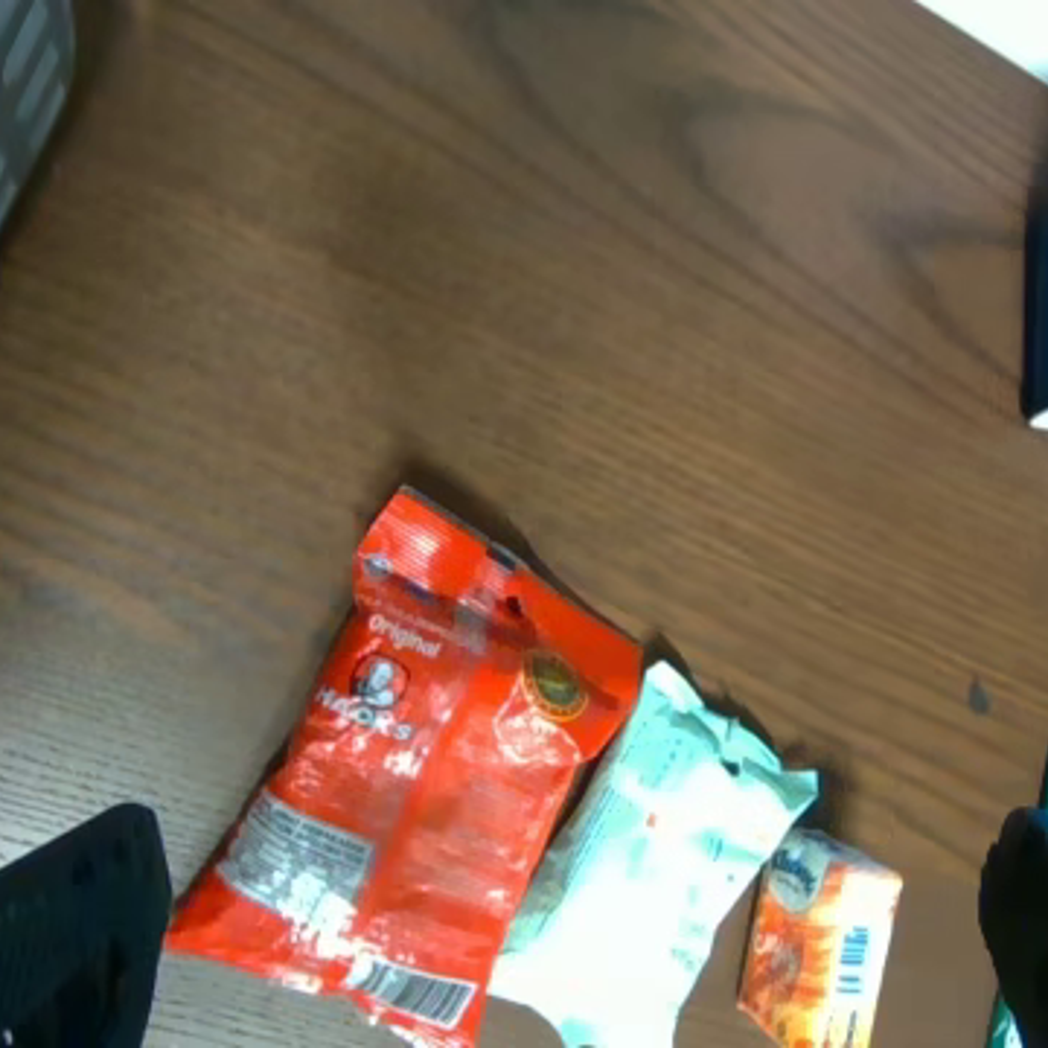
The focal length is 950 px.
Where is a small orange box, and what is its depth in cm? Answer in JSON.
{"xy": [831, 889], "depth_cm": 33.5}
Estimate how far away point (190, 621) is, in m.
0.315
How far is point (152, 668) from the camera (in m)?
0.311
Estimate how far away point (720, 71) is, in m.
0.378
